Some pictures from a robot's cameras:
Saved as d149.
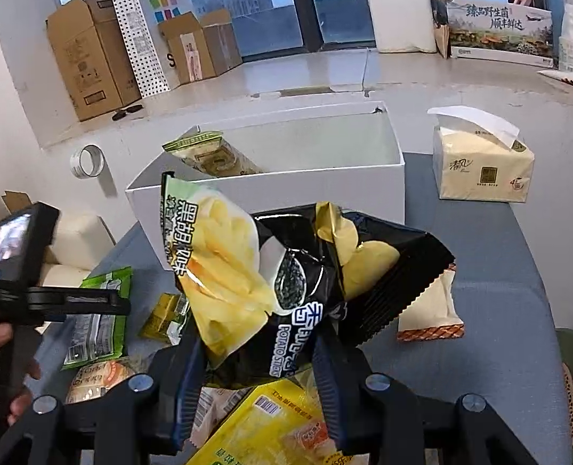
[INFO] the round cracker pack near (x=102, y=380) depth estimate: 23.9 centimetres
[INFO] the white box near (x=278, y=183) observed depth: 28.2 centimetres
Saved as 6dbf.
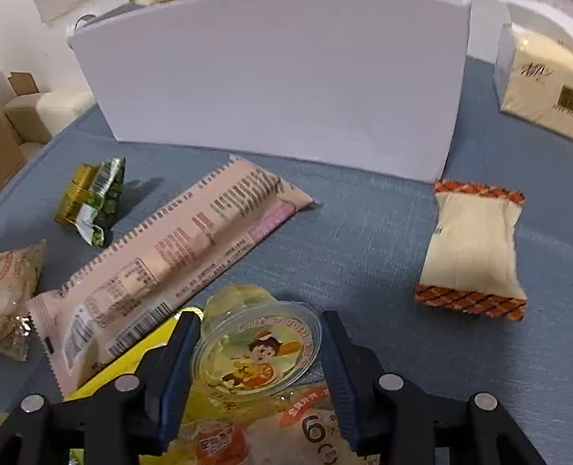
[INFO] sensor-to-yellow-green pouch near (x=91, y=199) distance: 18.6 centimetres
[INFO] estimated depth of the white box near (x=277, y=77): 17.6 centimetres
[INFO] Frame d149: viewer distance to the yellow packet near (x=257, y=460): 17.9 centimetres
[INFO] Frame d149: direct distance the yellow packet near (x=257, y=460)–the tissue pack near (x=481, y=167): 39.4 centimetres
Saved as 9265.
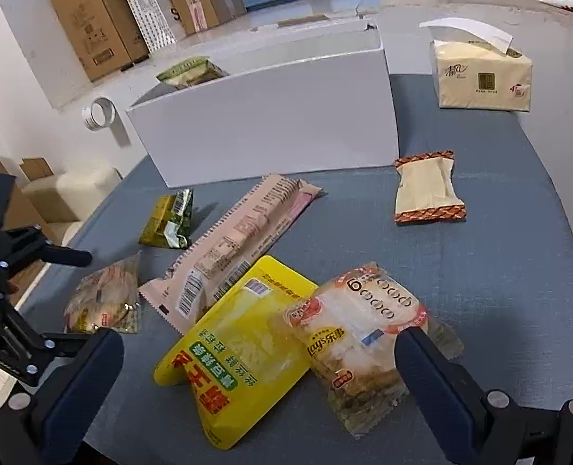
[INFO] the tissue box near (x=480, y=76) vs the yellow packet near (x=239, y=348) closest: the yellow packet
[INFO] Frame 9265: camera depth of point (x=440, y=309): 19.0 centimetres
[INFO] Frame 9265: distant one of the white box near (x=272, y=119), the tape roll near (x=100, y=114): the tape roll
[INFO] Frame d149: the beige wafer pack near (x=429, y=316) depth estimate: 25.1 centimetres
